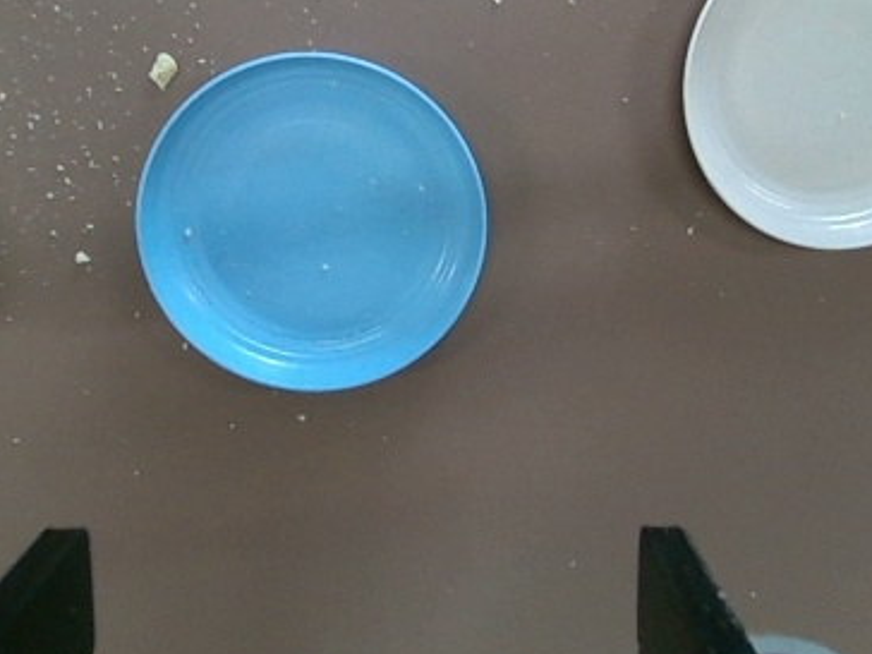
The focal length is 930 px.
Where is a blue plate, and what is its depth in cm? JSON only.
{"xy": [310, 197], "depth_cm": 54.2}
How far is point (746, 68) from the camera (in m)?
0.532
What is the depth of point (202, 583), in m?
0.597
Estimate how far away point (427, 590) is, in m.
0.606
